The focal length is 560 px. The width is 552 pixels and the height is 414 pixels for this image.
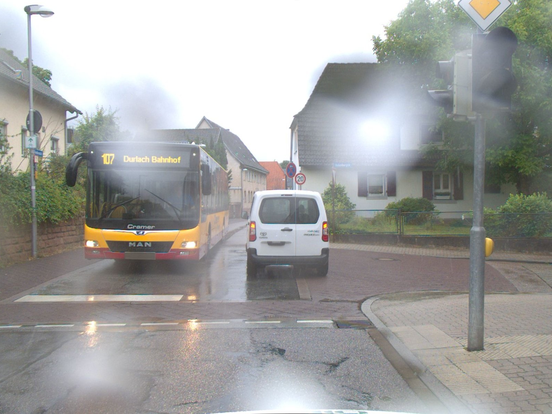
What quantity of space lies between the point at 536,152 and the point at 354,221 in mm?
8758

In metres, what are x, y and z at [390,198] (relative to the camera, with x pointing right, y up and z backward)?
(6.17, 0.44, -29.79)

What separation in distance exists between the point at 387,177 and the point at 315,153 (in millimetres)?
4065

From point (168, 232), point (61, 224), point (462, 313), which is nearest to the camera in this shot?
point (462, 313)

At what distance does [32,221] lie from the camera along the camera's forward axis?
14652 mm

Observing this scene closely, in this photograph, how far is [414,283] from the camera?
458 inches

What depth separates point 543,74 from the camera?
2582 cm

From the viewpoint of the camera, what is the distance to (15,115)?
25.2 meters

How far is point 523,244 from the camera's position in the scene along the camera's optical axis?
18.5 meters

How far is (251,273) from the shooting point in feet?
38.6

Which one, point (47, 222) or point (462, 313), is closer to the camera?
point (462, 313)

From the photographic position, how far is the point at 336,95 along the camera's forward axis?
107 feet

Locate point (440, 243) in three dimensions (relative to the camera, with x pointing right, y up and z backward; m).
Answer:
(5.73, -1.20, -19.31)

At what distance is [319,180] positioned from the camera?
29.7 meters

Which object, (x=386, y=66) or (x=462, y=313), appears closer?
(x=386, y=66)

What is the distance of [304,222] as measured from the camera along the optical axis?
38.2ft

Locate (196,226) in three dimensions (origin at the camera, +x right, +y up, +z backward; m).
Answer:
(-1.76, -0.42, -12.43)

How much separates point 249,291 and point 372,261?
17.9ft

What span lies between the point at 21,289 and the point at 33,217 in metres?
4.73

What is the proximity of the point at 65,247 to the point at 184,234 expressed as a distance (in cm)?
681

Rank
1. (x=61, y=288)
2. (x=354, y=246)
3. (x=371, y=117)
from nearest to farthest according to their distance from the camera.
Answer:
(x=61, y=288) → (x=354, y=246) → (x=371, y=117)

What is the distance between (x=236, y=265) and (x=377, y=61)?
6.32m

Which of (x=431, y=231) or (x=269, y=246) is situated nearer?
(x=269, y=246)
